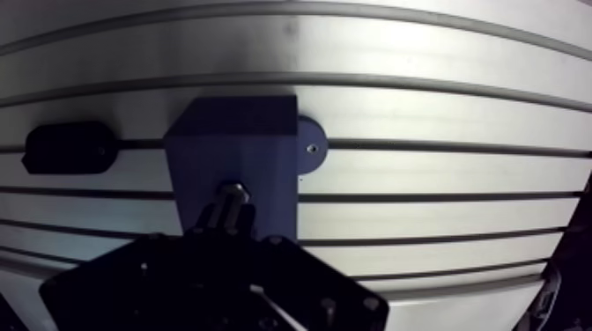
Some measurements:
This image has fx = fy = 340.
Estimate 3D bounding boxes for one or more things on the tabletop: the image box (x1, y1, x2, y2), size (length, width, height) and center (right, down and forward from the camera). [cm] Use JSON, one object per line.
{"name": "black plastic part", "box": [22, 121, 118, 174], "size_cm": [10.7, 4.2, 1.7], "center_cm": [-20.0, -1.7, 24.4]}

